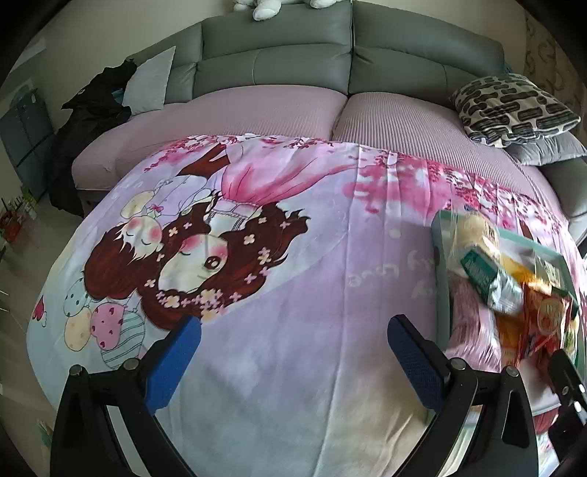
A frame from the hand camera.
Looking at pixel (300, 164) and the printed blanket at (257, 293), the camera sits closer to the printed blanket at (257, 293).
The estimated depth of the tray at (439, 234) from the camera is 208 mm.
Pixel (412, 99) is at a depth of 635 mm.
